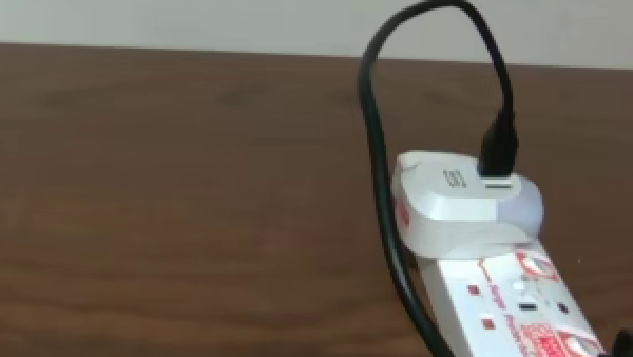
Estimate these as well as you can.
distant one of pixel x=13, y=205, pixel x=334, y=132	pixel x=334, y=132
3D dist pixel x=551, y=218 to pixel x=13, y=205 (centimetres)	32.2
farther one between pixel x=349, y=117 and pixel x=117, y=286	pixel x=349, y=117
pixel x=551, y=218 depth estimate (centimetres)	43.0
